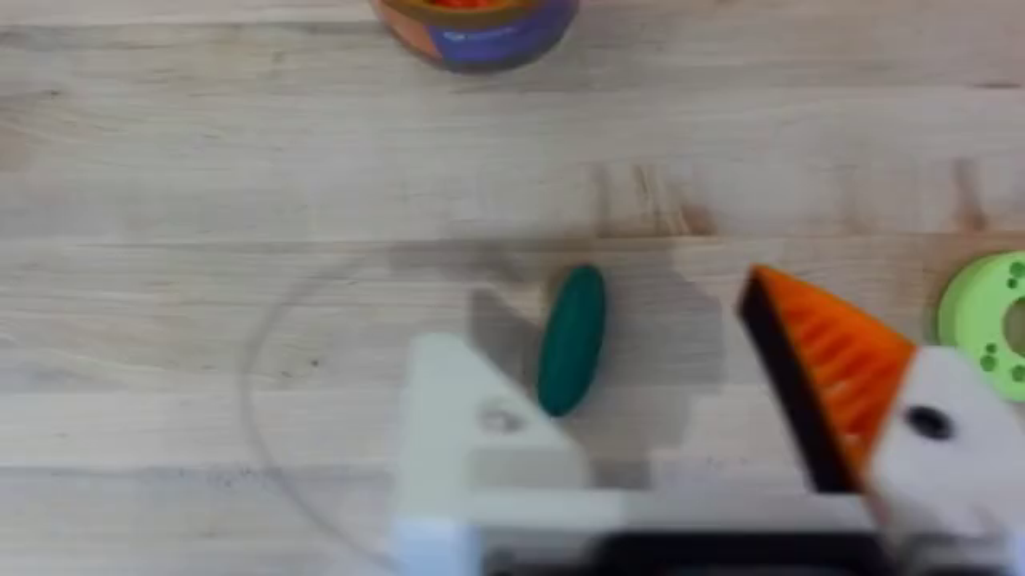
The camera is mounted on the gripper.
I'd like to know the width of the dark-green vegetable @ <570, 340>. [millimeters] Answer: 35 millimeters
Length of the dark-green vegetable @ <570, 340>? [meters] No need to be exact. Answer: 0.09 meters
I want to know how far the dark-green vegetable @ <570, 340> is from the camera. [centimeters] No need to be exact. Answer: 34 centimeters
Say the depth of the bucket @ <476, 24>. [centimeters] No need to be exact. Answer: 32 centimeters
